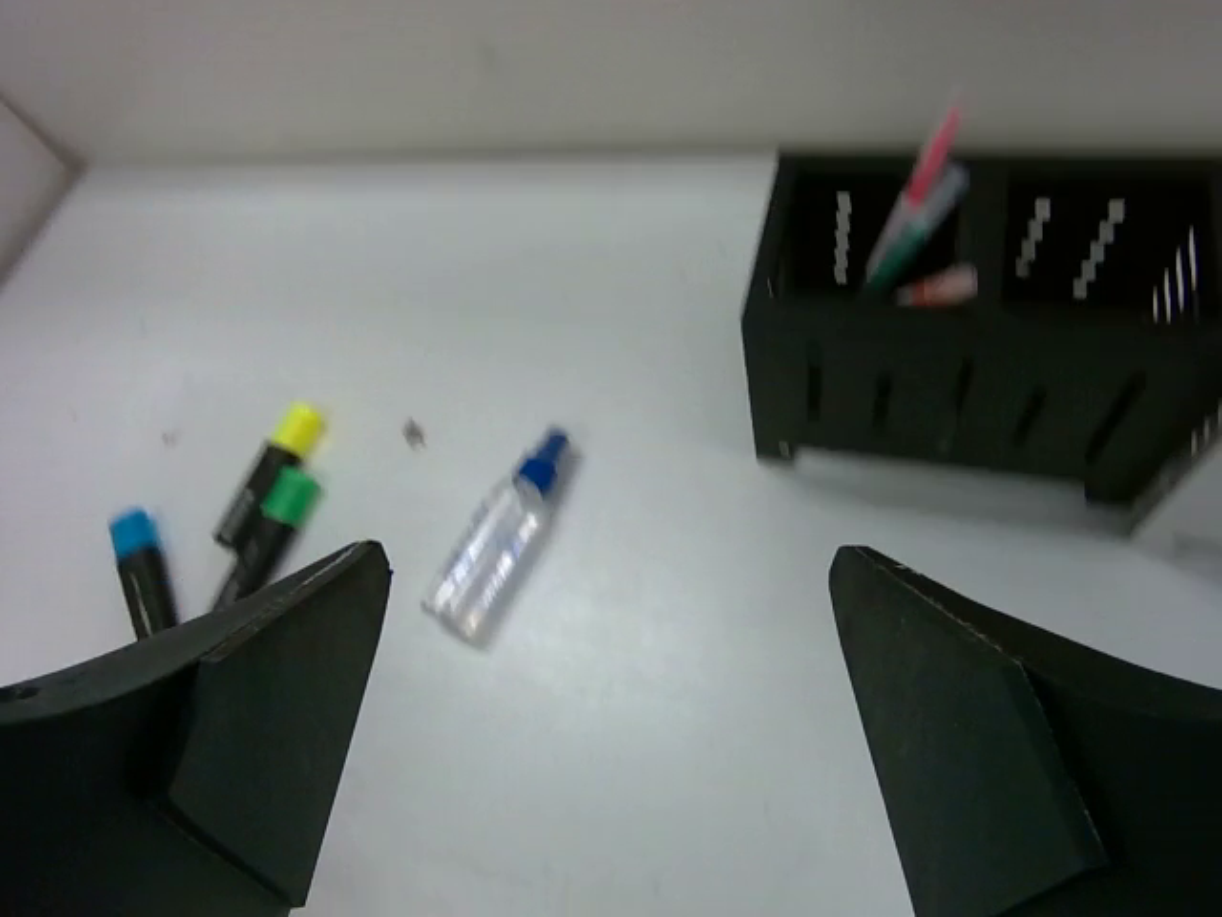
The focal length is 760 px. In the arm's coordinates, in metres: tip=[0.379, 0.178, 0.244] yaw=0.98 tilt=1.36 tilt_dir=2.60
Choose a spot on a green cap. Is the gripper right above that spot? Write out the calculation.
Green cap: pixel (294, 495)
Where the gripper would land: (725, 743)
Offset right in the picture ~ -0.259 m
Offset up in the picture ~ 0.153 m
Picture right, in the arm's axes = (cos(yaw), sin(yaw)) = (cos(0.98), sin(0.98)) = (0.557, 0.830)
Picture up, in the arm's axes = (-sin(yaw), cos(yaw)) = (-0.830, 0.557)
Move = offset right * picture right + offset up * picture up = -0.259 * (0.557, 0.830) + 0.153 * (-0.830, 0.557) = (-0.271, -0.130) m
New position = tip + move = (0.379, 0.178) + (-0.271, -0.130) = (0.108, 0.048) m
Length of the move = sqrt((-0.271)**2 + (-0.130)**2) = 0.301 m
Lined up (within 0.02 m)? 0.301 >= 0.02, so no
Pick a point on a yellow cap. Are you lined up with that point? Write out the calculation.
Yellow cap: pixel (302, 425)
Where the gripper would land: (725, 743)
Offset right in the picture ~ -0.267 m
Offset up in the picture ~ 0.208 m
Picture right, in the arm's axes = (cos(yaw), sin(yaw)) = (cos(0.98), sin(0.98)) = (0.557, 0.830)
Picture up, in the arm's axes = (-sin(yaw), cos(yaw)) = (-0.830, 0.557)
Move = offset right * picture right + offset up * picture up = -0.267 * (0.557, 0.830) + 0.208 * (-0.830, 0.557) = (-0.321, -0.106) m
New position = tip + move = (0.379, 0.178) + (-0.321, -0.106) = (0.058, 0.072) m
Length of the move = sqrt((-0.321)**2 + (-0.106)**2) = 0.338 m
Lined up (within 0.02 m)? 0.338 >= 0.02, so no
